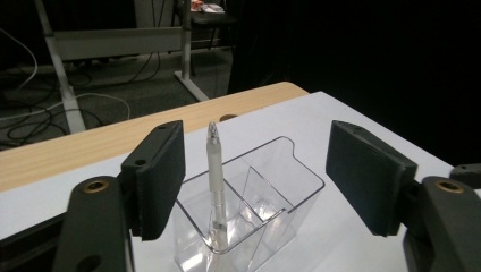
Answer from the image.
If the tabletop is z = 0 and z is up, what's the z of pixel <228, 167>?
approximately 91 mm
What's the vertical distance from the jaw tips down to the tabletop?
approximately 175 mm
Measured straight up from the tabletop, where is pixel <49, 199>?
approximately 0 mm
